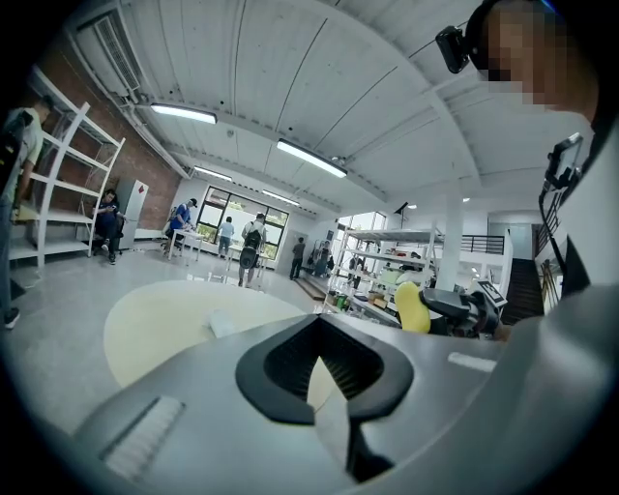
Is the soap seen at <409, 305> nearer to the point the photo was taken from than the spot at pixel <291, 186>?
yep
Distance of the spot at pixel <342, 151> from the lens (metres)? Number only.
2.229
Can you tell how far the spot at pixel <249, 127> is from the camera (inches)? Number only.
74.8
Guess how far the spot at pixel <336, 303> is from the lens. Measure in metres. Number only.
3.058
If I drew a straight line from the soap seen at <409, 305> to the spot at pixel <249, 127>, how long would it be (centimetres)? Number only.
291.7
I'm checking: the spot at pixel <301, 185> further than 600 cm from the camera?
nope
